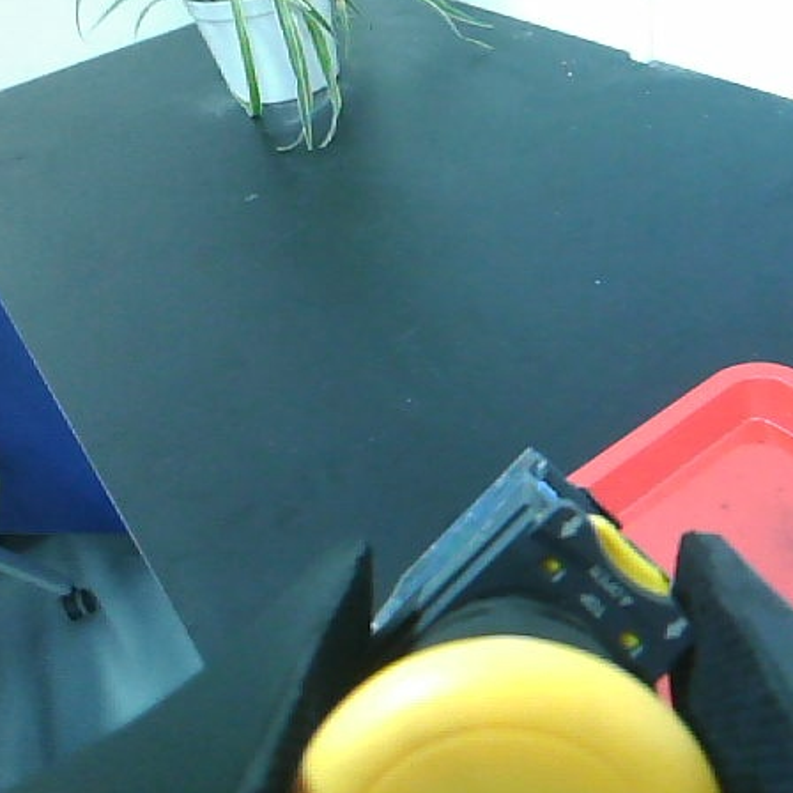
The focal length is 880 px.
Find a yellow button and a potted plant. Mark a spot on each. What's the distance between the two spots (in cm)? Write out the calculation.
Yellow button: pixel (639, 570), depth ~ 11.8 cm
Potted plant: pixel (269, 36), depth ~ 101.9 cm
Difference in the image plane ~ 52.8 cm
Depth difference = 101.9 - 11.8 = 90.1 cm
Total distance = sqrt(difference in the image plane**2 + depth difference**2) = sqrt(52.8**2 + 90.1**2) = 104.4 cm
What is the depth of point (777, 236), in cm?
72.4
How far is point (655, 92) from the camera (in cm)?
95.9
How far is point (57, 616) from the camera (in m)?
1.57
